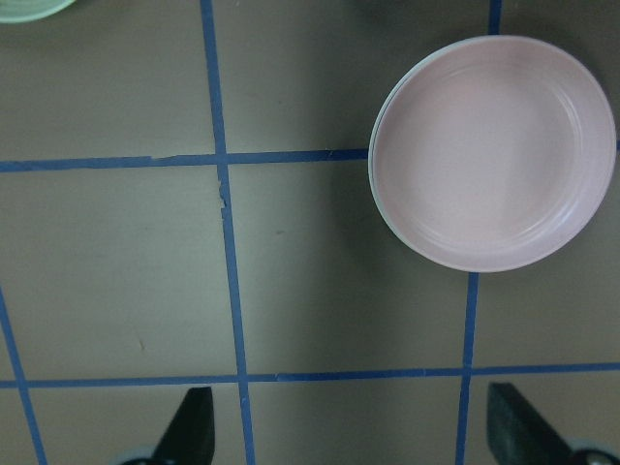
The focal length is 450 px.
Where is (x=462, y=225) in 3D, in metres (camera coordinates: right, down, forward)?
(0.142, -0.009, 0.426)

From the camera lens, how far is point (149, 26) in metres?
0.38

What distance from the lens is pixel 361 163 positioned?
1.365 feet

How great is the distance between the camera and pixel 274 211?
429mm

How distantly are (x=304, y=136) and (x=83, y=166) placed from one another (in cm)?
20.5

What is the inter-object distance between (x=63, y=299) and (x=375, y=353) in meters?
0.33

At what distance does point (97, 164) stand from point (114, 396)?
0.835ft

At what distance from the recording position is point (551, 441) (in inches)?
4.40

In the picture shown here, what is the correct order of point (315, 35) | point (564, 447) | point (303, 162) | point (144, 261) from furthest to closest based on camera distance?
1. point (144, 261)
2. point (303, 162)
3. point (315, 35)
4. point (564, 447)

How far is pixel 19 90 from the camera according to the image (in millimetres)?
394

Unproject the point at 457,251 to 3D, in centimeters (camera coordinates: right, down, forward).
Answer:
(13.7, 1.6, 42.3)

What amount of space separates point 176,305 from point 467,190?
0.31m

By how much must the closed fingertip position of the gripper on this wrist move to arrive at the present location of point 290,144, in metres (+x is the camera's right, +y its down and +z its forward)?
(-0.033, -0.139, 0.250)

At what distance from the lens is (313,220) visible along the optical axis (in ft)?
1.42

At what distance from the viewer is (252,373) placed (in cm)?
48.2

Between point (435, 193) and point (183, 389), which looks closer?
point (435, 193)

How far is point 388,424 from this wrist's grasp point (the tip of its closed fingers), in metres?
0.38

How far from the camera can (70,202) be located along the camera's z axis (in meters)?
0.42

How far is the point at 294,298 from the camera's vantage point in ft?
1.50

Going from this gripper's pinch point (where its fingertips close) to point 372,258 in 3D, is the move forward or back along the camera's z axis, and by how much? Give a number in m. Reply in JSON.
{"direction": "forward", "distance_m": 0.284}

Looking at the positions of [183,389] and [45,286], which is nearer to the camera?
[45,286]

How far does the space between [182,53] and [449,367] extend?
1.332 feet

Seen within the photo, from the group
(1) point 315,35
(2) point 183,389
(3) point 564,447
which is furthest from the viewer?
(2) point 183,389

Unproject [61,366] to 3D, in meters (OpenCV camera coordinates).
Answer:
(-0.268, 0.141, 0.478)

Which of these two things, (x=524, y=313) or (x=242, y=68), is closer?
(x=242, y=68)

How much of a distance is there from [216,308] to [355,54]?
0.28 metres

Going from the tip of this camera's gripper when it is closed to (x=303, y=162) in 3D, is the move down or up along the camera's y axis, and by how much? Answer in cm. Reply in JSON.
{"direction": "up", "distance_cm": 12.4}
